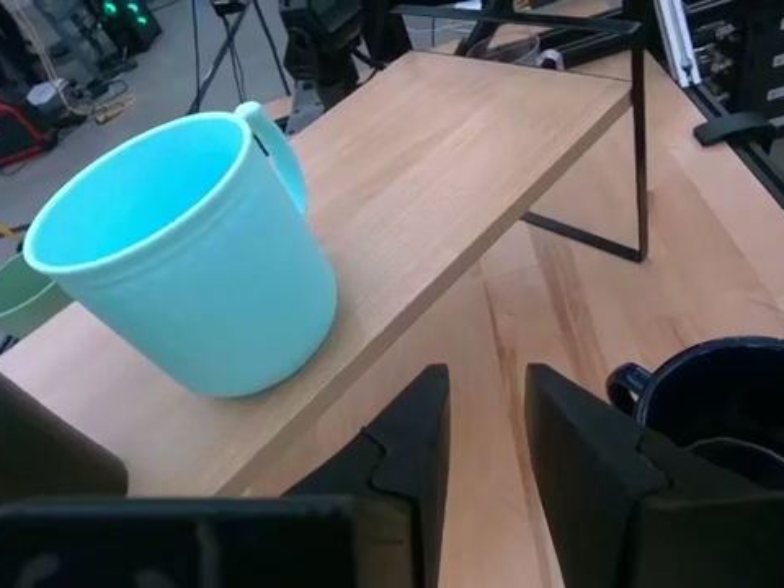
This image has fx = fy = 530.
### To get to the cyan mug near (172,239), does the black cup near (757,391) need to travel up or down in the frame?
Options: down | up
up

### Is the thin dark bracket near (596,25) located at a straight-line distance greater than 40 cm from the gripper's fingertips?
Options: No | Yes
No

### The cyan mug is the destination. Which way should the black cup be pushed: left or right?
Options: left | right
left

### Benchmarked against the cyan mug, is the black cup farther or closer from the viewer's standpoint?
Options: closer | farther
farther

